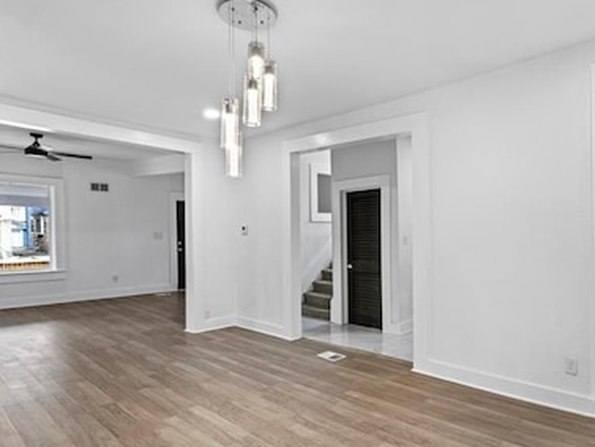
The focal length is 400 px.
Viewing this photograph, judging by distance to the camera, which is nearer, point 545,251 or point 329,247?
point 545,251

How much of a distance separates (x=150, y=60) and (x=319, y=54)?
4.52ft

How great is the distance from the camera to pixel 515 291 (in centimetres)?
299

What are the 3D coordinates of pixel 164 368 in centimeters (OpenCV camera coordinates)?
(-128, 147, 422)

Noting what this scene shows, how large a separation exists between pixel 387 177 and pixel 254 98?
133 inches

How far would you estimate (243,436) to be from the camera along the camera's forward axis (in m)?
2.67

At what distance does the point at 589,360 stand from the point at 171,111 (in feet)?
15.7

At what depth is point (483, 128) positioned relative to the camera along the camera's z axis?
10.7 ft

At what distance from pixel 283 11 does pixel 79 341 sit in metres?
4.77

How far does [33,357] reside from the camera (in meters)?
4.81

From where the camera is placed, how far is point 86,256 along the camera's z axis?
892 centimetres

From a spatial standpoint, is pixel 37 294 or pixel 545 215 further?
pixel 37 294

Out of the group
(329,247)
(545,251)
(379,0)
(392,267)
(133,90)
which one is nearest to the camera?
(379,0)

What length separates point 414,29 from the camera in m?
2.67

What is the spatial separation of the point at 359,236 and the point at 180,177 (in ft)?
18.9

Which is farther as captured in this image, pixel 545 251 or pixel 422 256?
pixel 422 256

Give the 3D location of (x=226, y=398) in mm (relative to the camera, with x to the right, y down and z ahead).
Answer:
(-544, 1440, 3342)

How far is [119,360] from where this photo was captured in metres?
4.55

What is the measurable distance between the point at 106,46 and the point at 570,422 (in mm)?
4302

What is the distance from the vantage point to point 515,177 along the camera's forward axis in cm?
303

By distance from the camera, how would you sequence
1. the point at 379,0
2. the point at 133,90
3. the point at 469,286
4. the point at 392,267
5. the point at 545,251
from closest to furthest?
1. the point at 379,0
2. the point at 545,251
3. the point at 469,286
4. the point at 133,90
5. the point at 392,267

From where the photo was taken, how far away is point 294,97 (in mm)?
4142

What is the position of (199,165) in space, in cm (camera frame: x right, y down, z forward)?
(-131, -81, 599)
